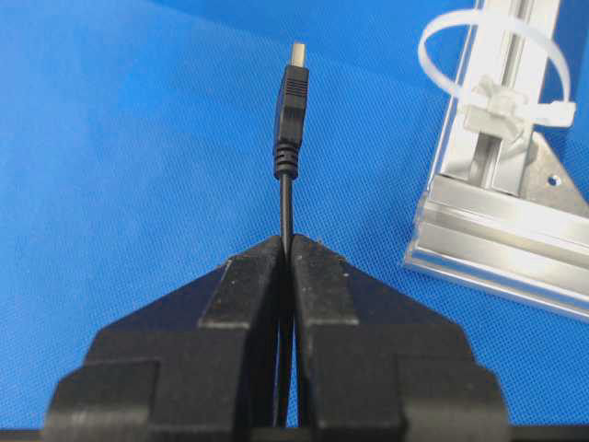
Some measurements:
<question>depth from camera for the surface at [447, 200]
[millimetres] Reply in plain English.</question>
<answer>Seen from the camera, the surface at [447, 200] lies at a depth of 212 millimetres.</answer>
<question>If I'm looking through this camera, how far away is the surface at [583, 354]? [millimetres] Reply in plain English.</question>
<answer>The distance from the camera to the surface at [583, 354] is 219 millimetres.</answer>
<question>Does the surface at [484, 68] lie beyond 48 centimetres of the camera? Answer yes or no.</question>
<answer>No</answer>
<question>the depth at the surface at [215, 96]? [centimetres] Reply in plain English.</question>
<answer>Relative to the camera, the surface at [215, 96] sits at a depth of 25.5 centimetres.</answer>
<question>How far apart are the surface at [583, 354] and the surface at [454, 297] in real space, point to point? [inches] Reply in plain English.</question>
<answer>The Euclidean distance from the surface at [583, 354] to the surface at [454, 297] measures 2.0 inches.</answer>
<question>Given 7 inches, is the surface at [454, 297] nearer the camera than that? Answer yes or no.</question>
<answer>No</answer>
